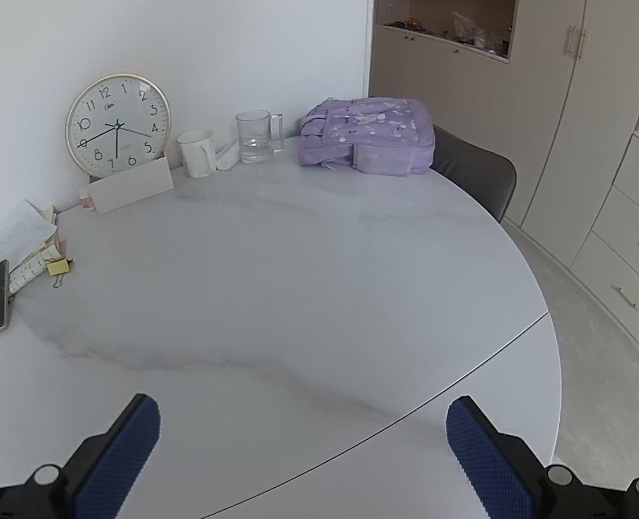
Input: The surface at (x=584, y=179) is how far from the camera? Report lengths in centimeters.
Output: roughly 144.9 centimeters
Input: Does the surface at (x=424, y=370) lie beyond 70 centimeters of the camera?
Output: no
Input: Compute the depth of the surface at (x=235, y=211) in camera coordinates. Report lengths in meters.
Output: roughly 0.700 meters
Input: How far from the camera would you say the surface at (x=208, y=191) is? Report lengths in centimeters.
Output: roughly 76.0 centimeters
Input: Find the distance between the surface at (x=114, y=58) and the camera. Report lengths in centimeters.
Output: roughly 59.9 centimeters
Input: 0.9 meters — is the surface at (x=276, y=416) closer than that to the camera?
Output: yes
